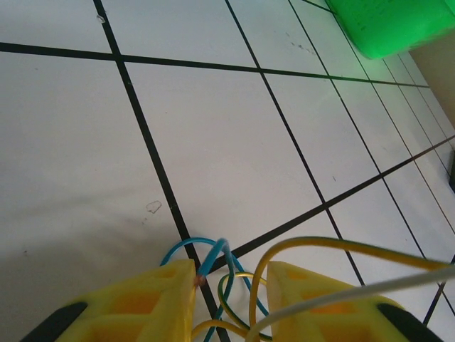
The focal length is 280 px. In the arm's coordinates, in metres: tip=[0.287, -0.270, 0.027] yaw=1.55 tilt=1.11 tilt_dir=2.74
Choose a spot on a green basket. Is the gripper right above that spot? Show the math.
Green basket: pixel (384, 28)
Spot straight below the gripper: (204, 281)
Gap right in the image ≈ 0.191 m
Gap up in the image ≈ 0.273 m
Image right, in the arm's axes = (cos(yaw), sin(yaw)) = (cos(1.55), sin(1.55)) = (0.021, 1.000)
Image up, in the arm's axes = (-sin(yaw), cos(yaw)) = (-1.000, 0.021)
Move = gap right · image right + gap up · image up = 0.191 · (0.021, 1.000) + 0.273 · (-1.000, 0.021) = (-0.269, 0.197) m
Goal = tip + move = (0.287, -0.270) + (-0.269, 0.197) = (0.018, -0.073) m
Distance to move = √((-0.269)² + 0.197²) = 0.333 m
Lined up (within 0.02 m)? 0.333 ≥ 0.02, so no
